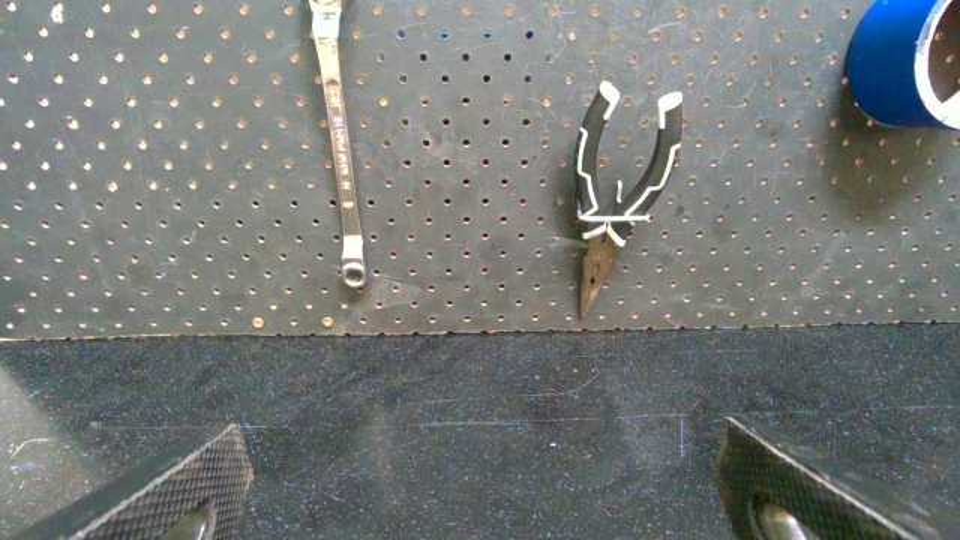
how about the blue tape roll at [888, 54], up or down from the gripper axis in the gripper cam?
a. down
b. up
=> b
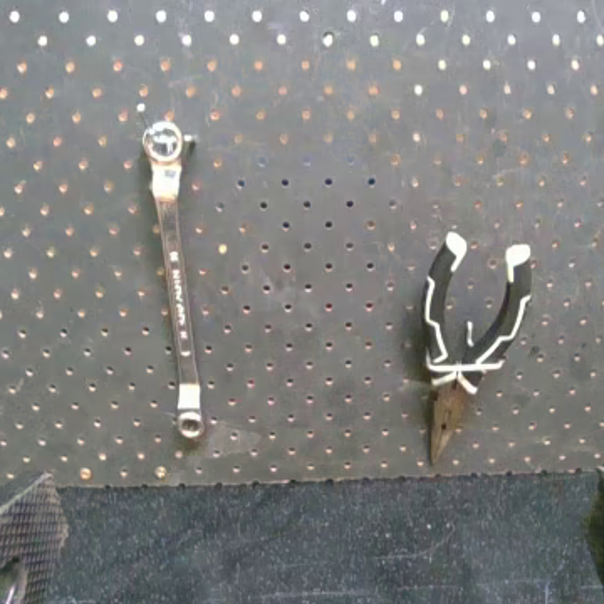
how about the pegboard at [541, 124], up or down from the gripper axis in the gripper cam?
a. down
b. up
=> b
